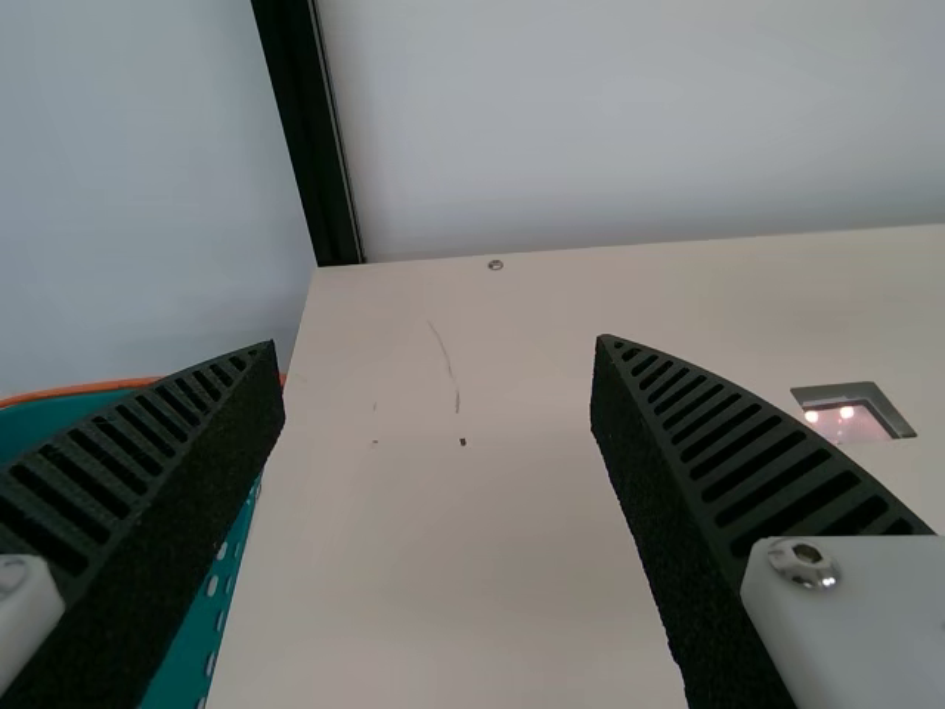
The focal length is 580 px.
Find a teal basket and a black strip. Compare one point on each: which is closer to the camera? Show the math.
Teal basket: pixel (18, 421), depth ≈ 48.2 cm
Black strip: pixel (290, 33), depth ≈ 39.9 cm
Compare the depths: 39.9 < 48.2
Closer: black strip
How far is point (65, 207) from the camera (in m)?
0.508
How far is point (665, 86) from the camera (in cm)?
48.9
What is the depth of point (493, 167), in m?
0.524
